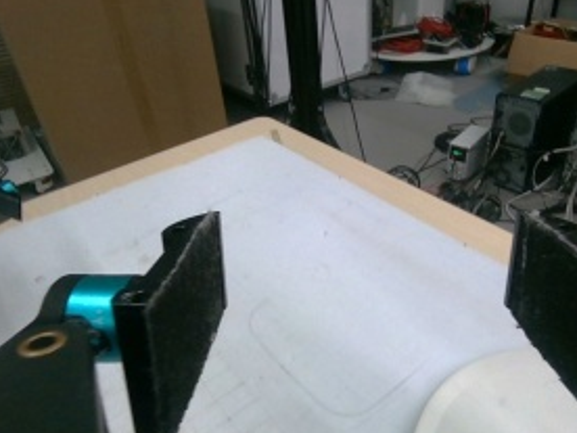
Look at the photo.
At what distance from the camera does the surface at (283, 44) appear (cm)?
Roughly 201.5 centimeters

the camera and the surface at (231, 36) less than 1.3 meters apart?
Nope

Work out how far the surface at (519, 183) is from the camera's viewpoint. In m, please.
Roughly 1.598 meters

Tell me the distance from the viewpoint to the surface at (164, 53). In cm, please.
Roughly 188.4 centimeters

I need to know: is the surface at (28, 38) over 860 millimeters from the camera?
Yep

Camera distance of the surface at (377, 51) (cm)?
Roughly 276.7 centimeters

